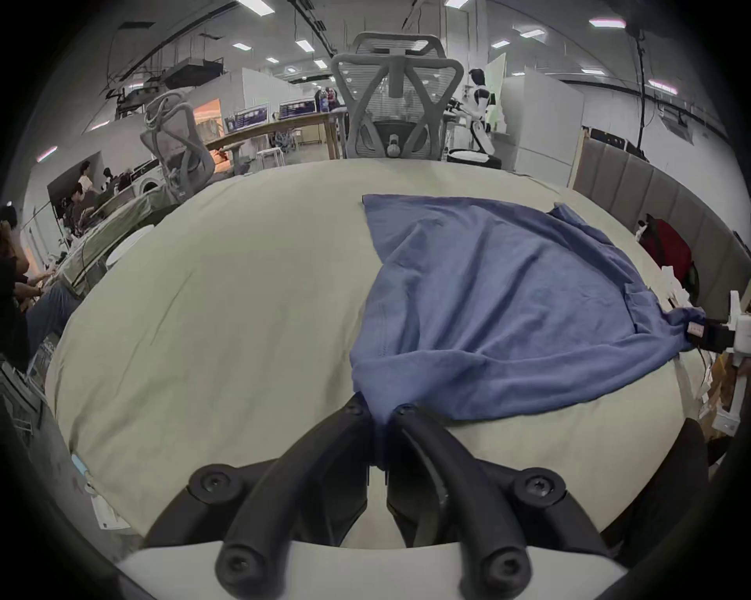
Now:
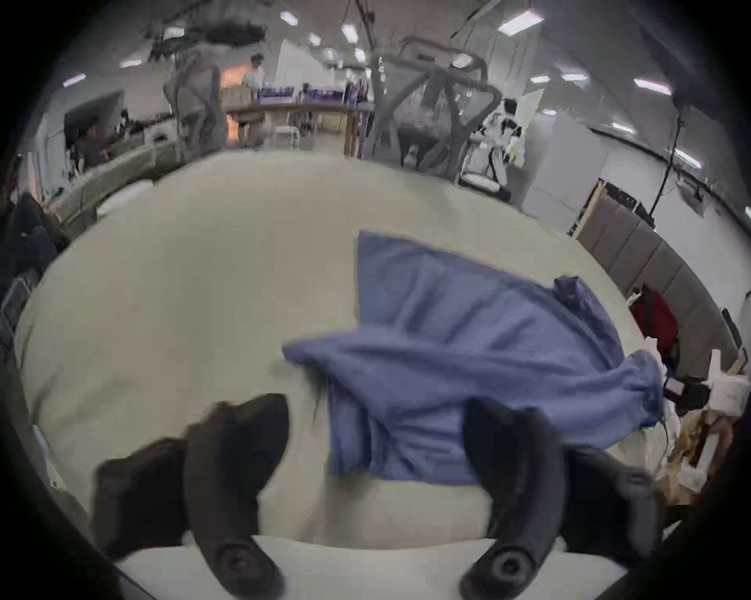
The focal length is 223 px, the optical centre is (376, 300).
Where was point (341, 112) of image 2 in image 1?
[317, 121]
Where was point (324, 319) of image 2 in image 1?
[341, 287]
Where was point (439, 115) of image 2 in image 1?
[412, 102]
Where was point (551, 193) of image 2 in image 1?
[540, 152]
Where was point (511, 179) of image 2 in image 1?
[497, 147]
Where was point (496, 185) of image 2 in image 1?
[485, 156]
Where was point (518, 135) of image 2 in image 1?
[493, 103]
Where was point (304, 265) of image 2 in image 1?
[314, 250]
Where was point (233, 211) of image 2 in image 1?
[239, 224]
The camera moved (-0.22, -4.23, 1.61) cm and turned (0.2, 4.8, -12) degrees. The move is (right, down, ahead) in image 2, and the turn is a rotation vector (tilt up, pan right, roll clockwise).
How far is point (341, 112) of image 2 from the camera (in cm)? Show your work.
In image 1: (317, 121)
Lens distortion: too large to triangulate
Depth ~ 121.0 cm
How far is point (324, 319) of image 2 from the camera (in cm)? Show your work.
In image 1: (341, 287)
Lens distortion: small
Without the rotation = (341, 287) rotated by (-0.2, -4.8, 12) degrees = (325, 278)
Shift in y = 278 - 319 = -41 px
Pixels from centre = 278 - 300 = -22 px
Depth = (focal length * move down - pixels from centre * move ahead) / shift = (223 * (-4.23) - (-22) * 1.61) / (-41) = (-943.29 - (-35.42)) / (-41) = -907.87 / (-41) = 22.1 cm
